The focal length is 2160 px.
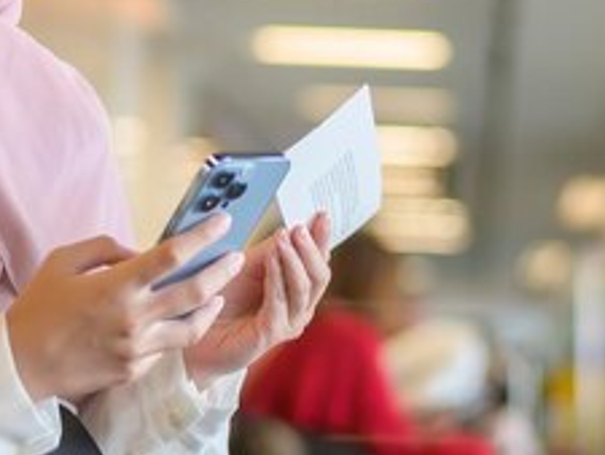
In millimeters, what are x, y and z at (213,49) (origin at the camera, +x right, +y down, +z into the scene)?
(-604, -1208, 14725)

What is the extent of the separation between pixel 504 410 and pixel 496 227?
772 inches

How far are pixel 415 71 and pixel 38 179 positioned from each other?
1368 centimetres

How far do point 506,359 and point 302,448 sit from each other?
253 cm

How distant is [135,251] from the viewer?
1414mm

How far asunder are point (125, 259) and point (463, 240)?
2726cm

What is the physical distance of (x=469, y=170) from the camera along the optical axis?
68.7 ft

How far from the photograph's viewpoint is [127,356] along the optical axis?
136cm

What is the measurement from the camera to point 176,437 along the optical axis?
1.66m

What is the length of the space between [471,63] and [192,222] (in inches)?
535

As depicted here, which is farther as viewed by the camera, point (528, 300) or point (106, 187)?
point (528, 300)

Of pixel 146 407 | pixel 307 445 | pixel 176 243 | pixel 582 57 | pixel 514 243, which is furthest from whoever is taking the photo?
pixel 514 243

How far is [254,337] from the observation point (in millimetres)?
1635

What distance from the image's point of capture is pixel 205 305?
56.7 inches

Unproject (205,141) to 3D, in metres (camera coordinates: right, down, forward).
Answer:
(-0.75, -0.66, 16.73)

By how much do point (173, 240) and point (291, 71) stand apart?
14.1 metres

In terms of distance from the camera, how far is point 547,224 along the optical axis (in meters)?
25.6

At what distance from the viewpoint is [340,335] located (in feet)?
17.8

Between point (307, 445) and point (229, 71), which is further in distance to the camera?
point (229, 71)

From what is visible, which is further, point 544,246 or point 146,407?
point 544,246

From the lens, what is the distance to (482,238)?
2806 centimetres

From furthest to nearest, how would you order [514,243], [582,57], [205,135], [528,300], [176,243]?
[528,300], [514,243], [205,135], [582,57], [176,243]

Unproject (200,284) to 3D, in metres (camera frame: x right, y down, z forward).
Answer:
(-0.06, 0.04, 1.37)
